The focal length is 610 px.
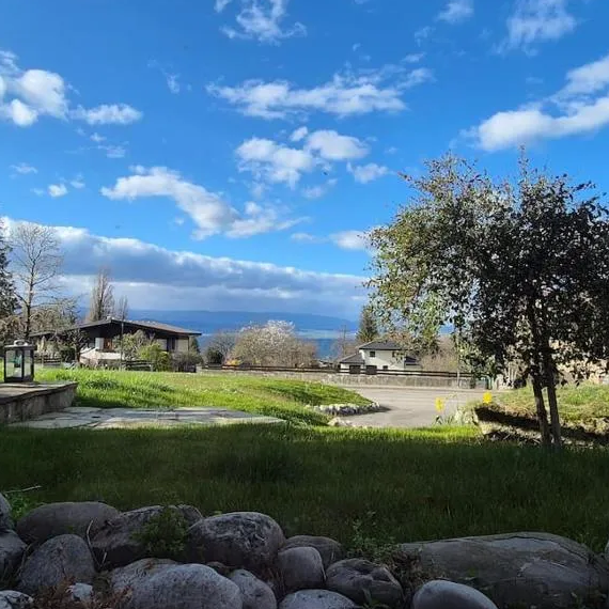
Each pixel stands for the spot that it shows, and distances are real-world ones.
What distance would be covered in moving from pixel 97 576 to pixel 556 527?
267 cm

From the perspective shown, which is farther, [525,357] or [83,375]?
[83,375]

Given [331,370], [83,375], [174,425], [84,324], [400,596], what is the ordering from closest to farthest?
[400,596] < [174,425] < [83,375] < [331,370] < [84,324]

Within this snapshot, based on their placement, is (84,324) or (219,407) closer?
(219,407)

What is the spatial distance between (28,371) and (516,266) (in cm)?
961

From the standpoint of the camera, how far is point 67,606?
2341mm

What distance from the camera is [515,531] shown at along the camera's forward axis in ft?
11.9

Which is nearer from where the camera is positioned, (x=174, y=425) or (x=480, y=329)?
(x=480, y=329)

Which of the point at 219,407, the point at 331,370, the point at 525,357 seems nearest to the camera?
the point at 525,357

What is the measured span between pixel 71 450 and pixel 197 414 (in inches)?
202

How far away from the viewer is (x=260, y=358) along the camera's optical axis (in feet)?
186

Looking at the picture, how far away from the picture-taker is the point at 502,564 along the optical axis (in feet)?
9.37

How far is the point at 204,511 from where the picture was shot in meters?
4.04

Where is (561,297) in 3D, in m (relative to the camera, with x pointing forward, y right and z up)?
(6.21, 2.62, 0.07)

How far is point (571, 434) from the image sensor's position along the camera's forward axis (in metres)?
9.29

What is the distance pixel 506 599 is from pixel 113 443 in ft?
16.0

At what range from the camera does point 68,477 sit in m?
5.16

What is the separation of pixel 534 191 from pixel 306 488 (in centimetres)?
400

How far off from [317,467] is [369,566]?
247cm

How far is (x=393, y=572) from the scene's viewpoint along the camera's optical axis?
2.82 metres

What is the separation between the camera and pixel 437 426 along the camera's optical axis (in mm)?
11375

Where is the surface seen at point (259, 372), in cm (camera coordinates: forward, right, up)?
(3793, -282, -421)

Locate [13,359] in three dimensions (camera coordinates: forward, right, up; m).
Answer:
(11.52, -5.48, -1.04)
